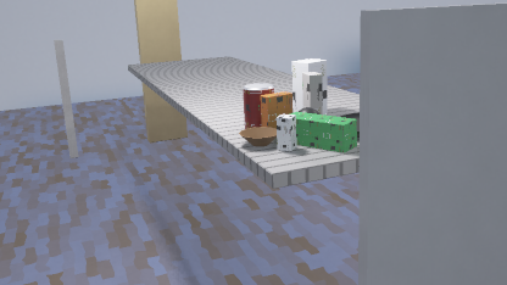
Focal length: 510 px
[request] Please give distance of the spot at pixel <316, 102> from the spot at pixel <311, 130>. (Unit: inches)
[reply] ~8.0 inches
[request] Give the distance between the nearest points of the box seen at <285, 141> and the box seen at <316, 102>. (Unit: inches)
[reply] ~7.5 inches
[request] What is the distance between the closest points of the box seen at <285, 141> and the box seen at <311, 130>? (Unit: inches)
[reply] ~0.5 inches
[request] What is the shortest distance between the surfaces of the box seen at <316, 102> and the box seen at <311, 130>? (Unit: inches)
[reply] ~4.4 inches
